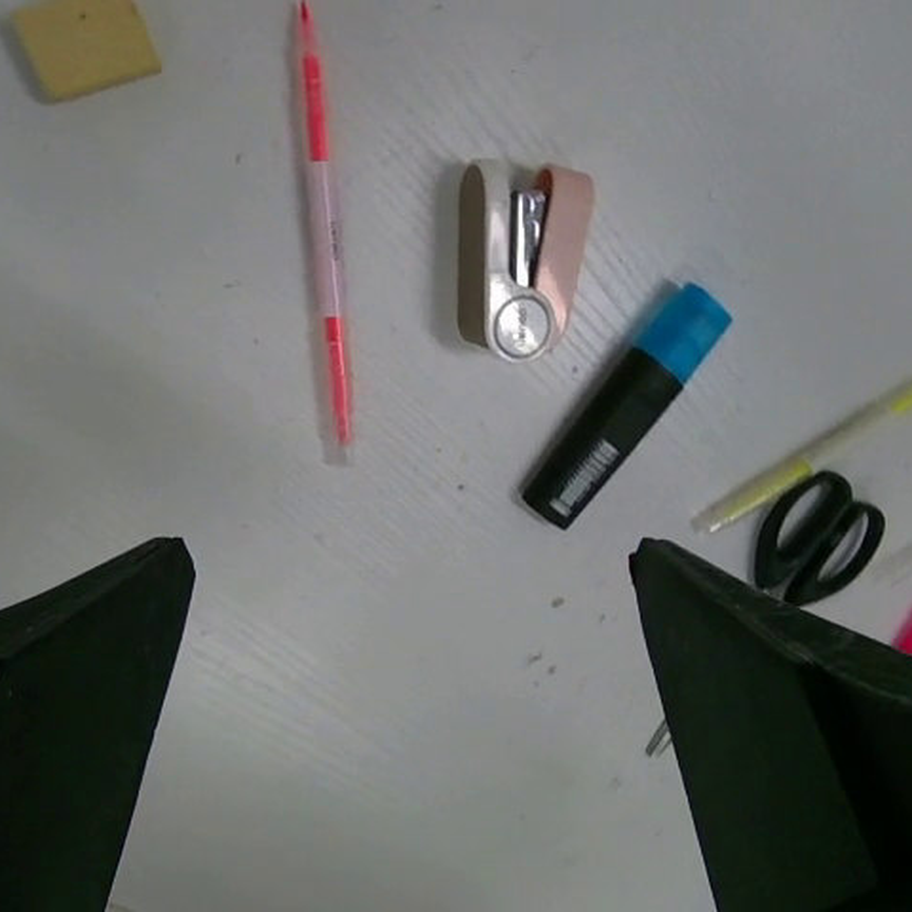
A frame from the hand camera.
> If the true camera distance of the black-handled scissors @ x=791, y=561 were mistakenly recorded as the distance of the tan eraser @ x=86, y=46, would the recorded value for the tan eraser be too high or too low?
too high
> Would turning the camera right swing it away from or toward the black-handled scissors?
toward
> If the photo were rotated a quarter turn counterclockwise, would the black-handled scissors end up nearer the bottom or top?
top
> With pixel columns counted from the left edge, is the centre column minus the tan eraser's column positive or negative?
positive
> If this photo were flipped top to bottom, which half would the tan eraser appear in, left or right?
left
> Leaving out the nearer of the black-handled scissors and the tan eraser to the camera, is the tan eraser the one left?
no
